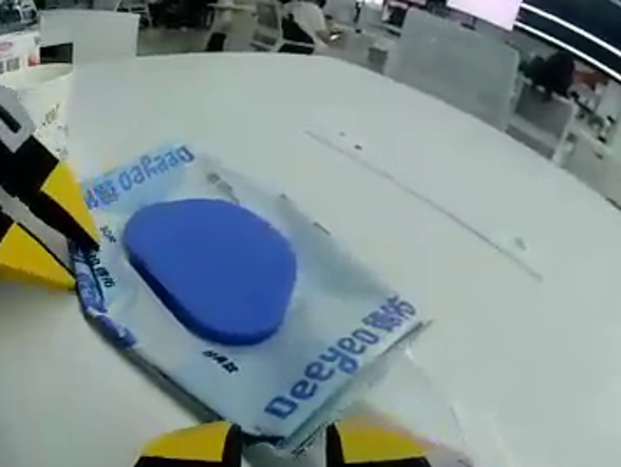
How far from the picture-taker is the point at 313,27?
109.58 inches

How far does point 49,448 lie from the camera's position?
9.7 centimetres

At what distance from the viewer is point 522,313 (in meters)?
0.234

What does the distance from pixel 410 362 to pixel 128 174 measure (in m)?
0.206

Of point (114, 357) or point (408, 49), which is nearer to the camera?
point (114, 357)

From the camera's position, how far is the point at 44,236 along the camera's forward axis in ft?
0.608

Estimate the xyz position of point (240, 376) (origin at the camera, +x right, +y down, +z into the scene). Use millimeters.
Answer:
(-27, 56, 136)

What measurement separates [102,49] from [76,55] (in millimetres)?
159

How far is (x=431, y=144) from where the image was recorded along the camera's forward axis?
1.624ft

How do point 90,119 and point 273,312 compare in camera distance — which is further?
point 90,119

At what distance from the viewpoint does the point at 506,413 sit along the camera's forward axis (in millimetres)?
162

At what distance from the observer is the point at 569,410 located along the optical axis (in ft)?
0.555

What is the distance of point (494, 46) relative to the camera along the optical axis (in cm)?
120.2

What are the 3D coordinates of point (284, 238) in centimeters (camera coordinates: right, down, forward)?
(-1.4, 0.3, 20.6)

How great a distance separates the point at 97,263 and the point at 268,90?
43.6 centimetres

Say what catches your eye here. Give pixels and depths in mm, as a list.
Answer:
- blue oval lid (209, 268): 175 mm

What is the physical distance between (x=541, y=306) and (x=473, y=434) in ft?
0.485

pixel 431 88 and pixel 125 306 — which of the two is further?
pixel 431 88
